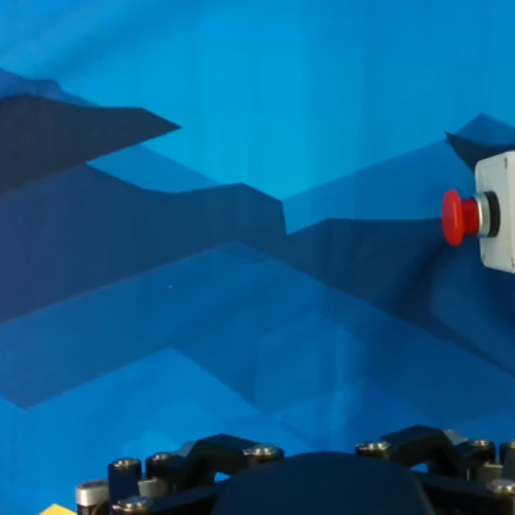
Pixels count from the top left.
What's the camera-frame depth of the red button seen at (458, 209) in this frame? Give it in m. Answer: The red button seen at (458, 209) sits about 0.399 metres away.
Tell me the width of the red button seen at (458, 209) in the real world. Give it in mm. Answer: Something like 22 millimetres.
